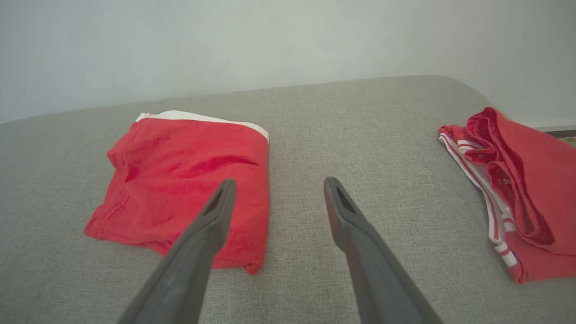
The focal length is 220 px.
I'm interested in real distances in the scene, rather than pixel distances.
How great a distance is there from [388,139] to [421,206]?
0.101 meters

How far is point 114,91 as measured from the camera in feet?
1.858

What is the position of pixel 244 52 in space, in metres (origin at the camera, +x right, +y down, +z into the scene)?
(-0.105, -0.295, 0.516)

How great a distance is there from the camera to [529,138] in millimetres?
219

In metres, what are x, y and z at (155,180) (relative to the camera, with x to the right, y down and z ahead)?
(-0.128, 0.002, 0.209)

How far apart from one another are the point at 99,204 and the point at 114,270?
8.8 centimetres

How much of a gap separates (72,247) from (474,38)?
0.821 metres

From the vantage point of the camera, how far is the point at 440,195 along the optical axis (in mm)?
228

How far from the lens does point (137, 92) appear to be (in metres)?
0.573

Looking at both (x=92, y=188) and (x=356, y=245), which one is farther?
(x=92, y=188)

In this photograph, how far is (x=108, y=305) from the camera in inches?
7.19

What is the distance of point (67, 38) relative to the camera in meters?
0.469

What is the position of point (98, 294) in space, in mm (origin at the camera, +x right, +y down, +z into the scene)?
(-169, 104, 187)

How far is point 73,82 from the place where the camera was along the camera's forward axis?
54.0cm

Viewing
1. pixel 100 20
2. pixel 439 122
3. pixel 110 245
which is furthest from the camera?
pixel 100 20

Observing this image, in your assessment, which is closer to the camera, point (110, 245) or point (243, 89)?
point (110, 245)

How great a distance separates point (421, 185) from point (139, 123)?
32.1 cm

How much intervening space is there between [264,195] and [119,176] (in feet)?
0.483

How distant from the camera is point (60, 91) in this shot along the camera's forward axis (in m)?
0.553

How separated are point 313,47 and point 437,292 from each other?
52.4cm

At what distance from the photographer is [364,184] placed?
24.1 centimetres

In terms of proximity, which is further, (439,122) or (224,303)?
(439,122)

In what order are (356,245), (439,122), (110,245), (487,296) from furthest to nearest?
(439,122) → (110,245) → (487,296) → (356,245)
